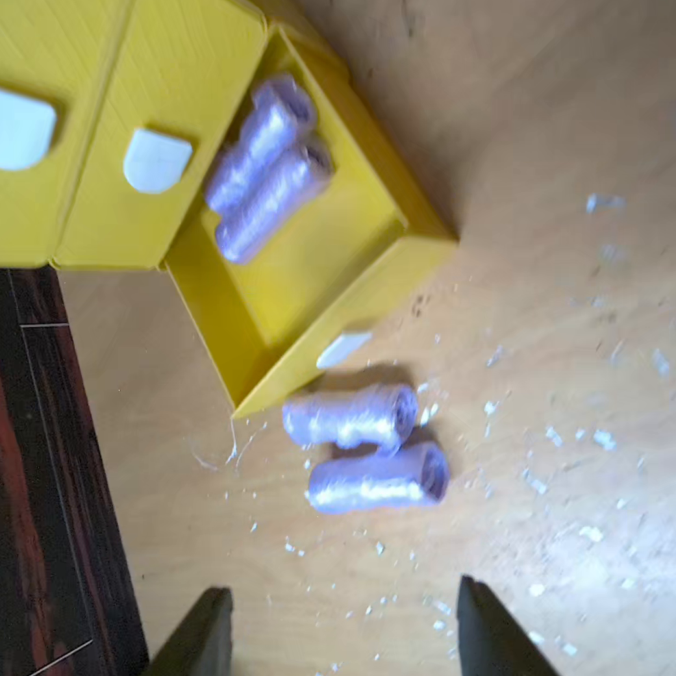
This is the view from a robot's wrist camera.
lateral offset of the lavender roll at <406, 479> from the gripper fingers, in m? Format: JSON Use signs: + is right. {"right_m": 0.043}
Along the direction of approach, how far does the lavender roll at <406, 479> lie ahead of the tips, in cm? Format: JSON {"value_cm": 14.9}
